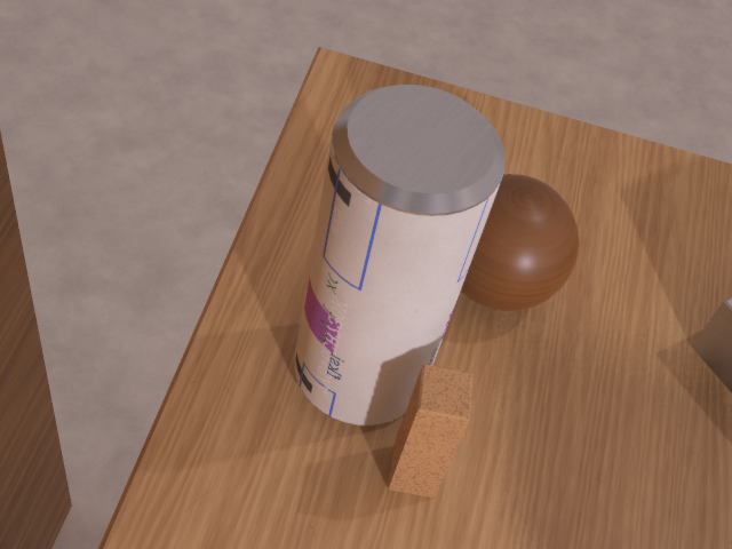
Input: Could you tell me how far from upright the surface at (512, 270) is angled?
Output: Roughly 27 degrees.
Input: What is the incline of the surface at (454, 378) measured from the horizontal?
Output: Roughly 0 degrees.
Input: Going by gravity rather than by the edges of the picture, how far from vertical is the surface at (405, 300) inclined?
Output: Roughly 0 degrees.
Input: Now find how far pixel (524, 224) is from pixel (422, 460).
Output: Roughly 10 centimeters.
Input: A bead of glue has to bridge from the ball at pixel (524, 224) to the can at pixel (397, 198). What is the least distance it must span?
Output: Roughly 2 centimeters.
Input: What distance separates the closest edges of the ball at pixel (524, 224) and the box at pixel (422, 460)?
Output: Roughly 6 centimeters.
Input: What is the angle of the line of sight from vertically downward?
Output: Roughly 38 degrees.
